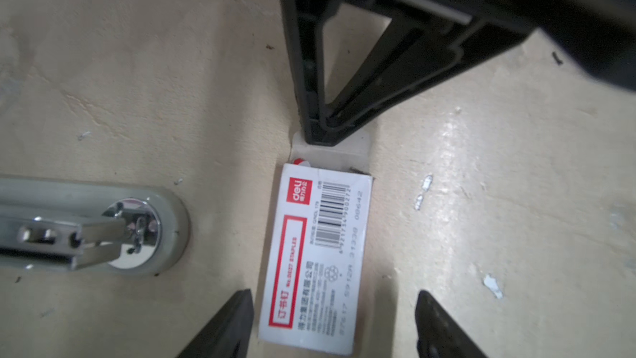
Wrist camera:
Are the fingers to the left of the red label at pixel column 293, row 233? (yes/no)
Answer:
no
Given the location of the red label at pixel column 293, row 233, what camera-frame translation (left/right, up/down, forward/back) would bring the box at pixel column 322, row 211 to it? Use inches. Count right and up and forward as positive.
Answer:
[-0.5, -0.3, +0.0]
